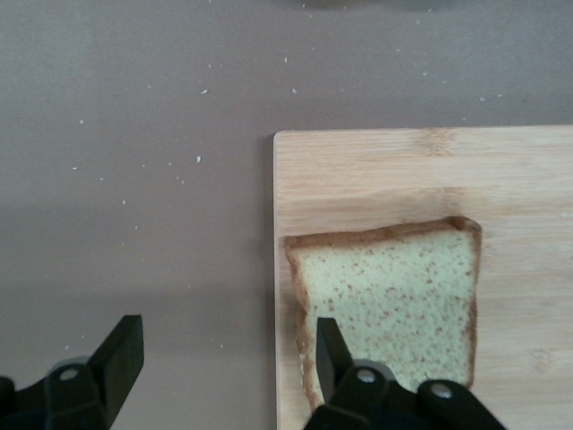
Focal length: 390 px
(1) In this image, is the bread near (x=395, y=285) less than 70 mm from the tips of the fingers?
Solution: no
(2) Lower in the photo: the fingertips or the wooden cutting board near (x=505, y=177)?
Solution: the fingertips
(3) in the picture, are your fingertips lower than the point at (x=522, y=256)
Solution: yes
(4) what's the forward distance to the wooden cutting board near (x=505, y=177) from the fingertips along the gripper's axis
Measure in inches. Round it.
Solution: approximately 3 in
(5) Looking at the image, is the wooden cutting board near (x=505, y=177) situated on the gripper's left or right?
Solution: right
